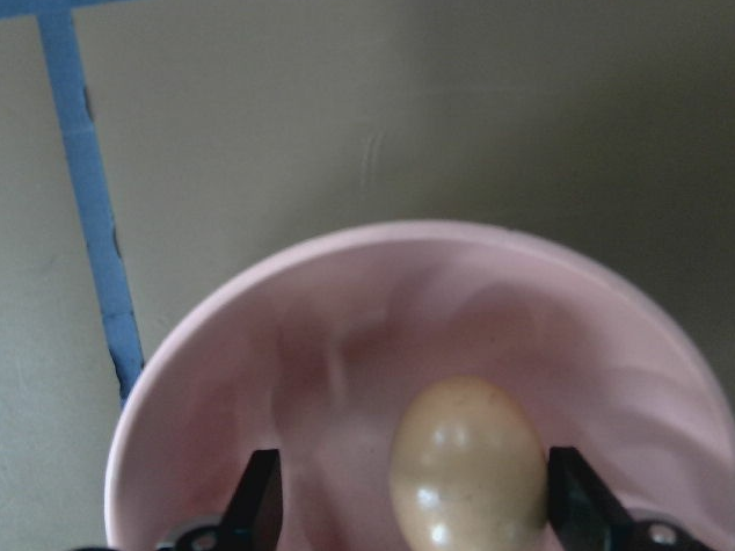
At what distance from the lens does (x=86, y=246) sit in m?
0.159

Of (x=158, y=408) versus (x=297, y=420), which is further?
(x=297, y=420)

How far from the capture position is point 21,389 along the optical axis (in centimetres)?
17.0

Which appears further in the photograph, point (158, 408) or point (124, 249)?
point (124, 249)

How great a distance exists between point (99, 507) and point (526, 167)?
17.3 cm

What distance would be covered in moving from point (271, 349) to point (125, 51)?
0.091 m

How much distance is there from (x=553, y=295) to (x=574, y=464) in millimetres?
39

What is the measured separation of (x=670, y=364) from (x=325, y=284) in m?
0.078

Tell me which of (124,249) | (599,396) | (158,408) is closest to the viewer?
(158,408)

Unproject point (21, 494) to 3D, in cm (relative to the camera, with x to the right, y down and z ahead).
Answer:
(-11.4, 7.3, 17.8)

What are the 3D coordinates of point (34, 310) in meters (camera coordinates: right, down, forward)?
(-0.101, 0.011, 0.164)

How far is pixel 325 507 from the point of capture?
0.162 metres

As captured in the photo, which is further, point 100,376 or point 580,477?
point 100,376

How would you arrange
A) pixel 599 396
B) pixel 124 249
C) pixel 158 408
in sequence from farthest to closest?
pixel 124 249 > pixel 599 396 > pixel 158 408

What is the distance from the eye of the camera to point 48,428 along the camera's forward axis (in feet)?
0.565

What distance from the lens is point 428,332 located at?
152 millimetres

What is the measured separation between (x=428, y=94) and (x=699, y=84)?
0.073m

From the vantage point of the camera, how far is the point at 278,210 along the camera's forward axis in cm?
15.4

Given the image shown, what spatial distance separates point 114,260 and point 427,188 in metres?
0.094

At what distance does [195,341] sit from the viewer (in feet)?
0.366

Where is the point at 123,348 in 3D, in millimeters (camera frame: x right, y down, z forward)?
(-75, 22, 165)

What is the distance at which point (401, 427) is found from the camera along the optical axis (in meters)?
0.138

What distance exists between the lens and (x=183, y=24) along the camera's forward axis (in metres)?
0.145
